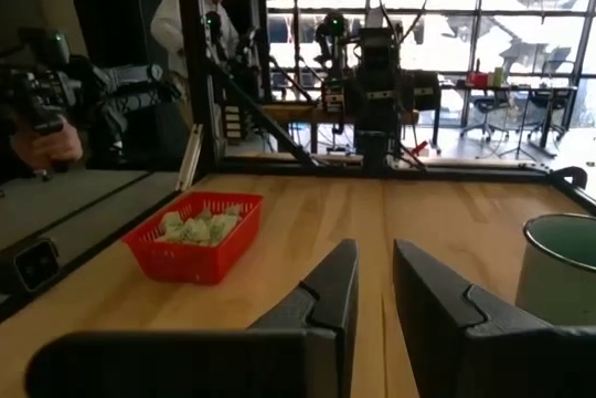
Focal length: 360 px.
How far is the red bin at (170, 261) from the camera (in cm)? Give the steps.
True size ≈ 13.7 cm
Opposite edges: (131, 232), (252, 241)
Apparent size = √((252 - 131)² + (241 - 232)²) = 121 px
Distance from the camera = focal length × true size / apparent size = 360 × 13.7 / 121 = 40.8 cm
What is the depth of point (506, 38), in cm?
388.0
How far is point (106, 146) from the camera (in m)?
0.79
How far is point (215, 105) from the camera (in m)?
0.75
